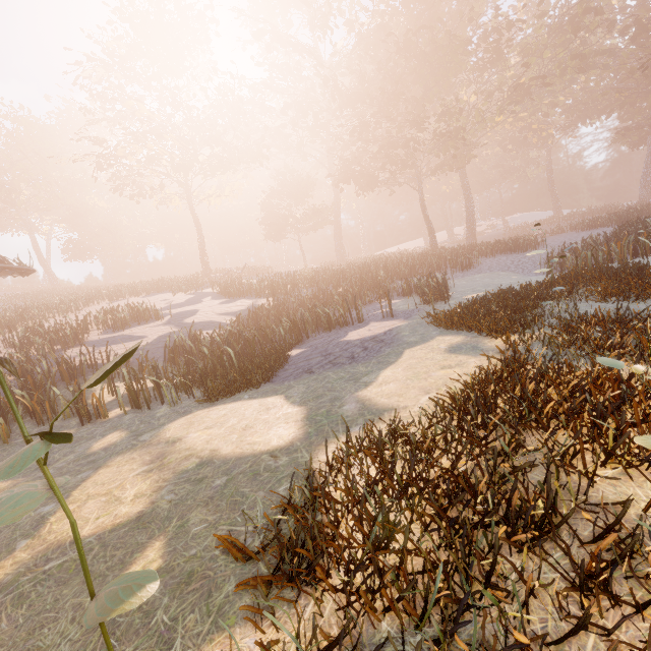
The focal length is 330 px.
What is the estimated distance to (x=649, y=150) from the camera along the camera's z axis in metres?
43.1

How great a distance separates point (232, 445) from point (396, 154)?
32.8 meters

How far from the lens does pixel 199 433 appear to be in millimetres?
6465

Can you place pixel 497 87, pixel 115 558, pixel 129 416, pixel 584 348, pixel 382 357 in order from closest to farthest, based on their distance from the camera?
pixel 115 558, pixel 584 348, pixel 382 357, pixel 129 416, pixel 497 87

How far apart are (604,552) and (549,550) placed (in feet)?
1.13

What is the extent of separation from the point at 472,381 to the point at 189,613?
181 inches

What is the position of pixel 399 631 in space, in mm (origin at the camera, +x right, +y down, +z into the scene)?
(500, 2071, 2205)

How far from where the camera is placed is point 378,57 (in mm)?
36000

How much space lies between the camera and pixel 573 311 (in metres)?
7.89

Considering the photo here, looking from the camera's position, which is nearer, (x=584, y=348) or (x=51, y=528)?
(x=51, y=528)

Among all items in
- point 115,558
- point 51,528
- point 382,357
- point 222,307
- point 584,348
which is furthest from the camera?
point 222,307

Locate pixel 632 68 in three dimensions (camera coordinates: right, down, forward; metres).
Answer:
(32.51, -27.22, 34.50)

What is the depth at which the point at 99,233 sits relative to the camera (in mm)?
57625

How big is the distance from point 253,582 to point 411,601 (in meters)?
1.21

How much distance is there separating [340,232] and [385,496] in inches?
1817

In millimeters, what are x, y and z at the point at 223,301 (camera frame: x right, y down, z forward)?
(-7641, -1787, 24328)

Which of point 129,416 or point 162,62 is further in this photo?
point 162,62

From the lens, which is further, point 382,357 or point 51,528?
point 382,357

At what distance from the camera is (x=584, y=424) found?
3848 mm

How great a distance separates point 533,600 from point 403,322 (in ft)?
32.6

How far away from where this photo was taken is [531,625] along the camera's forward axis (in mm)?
2053

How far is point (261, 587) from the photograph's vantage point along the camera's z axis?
2607 millimetres

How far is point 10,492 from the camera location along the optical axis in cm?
167
